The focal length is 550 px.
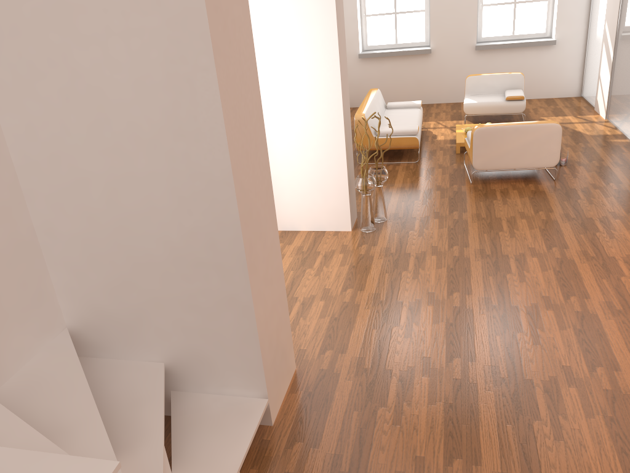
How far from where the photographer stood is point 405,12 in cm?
1012

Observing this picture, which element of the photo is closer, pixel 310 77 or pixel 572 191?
pixel 310 77

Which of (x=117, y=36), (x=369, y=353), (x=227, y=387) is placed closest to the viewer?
(x=117, y=36)

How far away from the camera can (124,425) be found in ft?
8.33

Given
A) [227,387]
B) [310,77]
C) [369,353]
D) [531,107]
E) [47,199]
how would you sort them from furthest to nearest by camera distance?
1. [531,107]
2. [310,77]
3. [369,353]
4. [227,387]
5. [47,199]

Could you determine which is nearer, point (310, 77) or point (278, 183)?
point (310, 77)

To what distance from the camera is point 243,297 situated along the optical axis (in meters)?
2.65

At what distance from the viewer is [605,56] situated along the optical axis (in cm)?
816

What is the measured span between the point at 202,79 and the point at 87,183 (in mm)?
811

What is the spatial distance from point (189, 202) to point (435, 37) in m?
8.59

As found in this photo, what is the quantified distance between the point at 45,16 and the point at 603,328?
3545mm

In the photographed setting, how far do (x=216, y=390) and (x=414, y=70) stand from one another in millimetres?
8575

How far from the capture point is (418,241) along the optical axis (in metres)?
4.91

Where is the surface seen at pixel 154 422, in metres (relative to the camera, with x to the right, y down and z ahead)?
(-0.75, 0.87, 2.54)

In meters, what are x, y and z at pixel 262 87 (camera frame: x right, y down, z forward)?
(-0.47, -1.33, 4.87)

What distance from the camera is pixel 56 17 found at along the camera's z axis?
227cm

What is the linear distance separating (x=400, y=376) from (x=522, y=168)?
3.59m

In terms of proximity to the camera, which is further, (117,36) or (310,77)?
(310,77)

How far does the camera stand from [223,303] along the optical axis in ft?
8.85

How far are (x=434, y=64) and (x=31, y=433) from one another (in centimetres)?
954

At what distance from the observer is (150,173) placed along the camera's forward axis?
2.48 m

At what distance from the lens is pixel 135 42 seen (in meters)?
2.24

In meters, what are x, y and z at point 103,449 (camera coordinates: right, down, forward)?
(-0.83, 0.83, 2.14)
